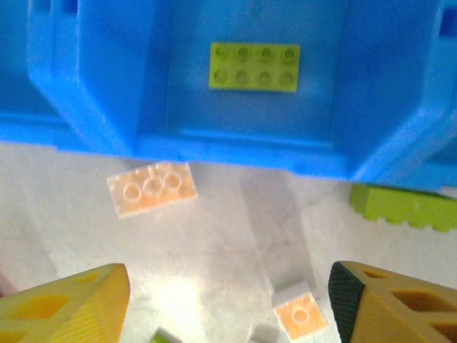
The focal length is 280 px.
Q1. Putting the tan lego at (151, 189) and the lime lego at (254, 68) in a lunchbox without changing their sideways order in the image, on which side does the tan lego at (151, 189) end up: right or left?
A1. left

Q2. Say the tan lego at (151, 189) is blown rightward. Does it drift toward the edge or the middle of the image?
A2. the middle

